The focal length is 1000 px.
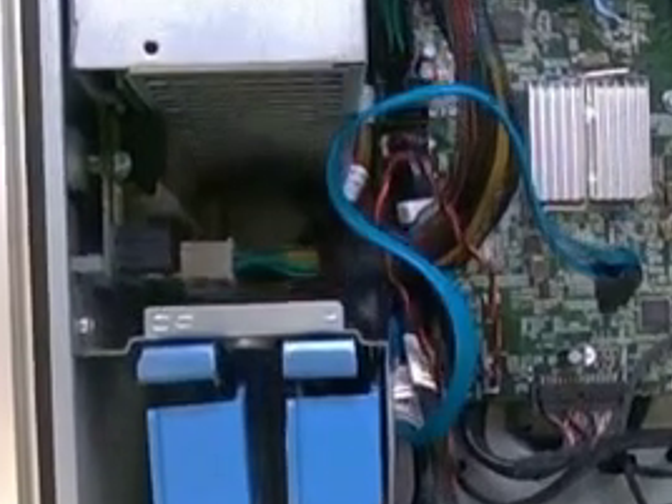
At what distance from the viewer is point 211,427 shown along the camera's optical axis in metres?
0.22

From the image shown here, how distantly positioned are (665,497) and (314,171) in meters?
0.18

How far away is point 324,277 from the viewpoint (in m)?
0.30

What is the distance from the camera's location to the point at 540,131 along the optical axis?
0.36m

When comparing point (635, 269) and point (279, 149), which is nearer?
point (279, 149)

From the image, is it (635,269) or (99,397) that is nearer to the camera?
(99,397)

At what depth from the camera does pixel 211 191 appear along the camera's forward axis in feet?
1.15

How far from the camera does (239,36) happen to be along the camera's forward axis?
21.8 centimetres

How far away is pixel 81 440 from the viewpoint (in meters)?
0.21

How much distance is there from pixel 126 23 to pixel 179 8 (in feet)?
0.04

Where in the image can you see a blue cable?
(452,307)

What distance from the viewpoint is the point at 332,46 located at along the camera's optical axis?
8.59 inches

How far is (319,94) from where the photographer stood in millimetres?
241

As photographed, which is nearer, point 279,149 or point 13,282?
point 279,149

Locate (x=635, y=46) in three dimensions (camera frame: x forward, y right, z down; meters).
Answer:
(0.368, 0.109, -0.074)

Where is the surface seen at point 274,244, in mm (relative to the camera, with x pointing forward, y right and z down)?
(356, -21, -2)

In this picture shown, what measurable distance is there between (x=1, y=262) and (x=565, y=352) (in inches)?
8.30

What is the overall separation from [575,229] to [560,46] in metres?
0.07
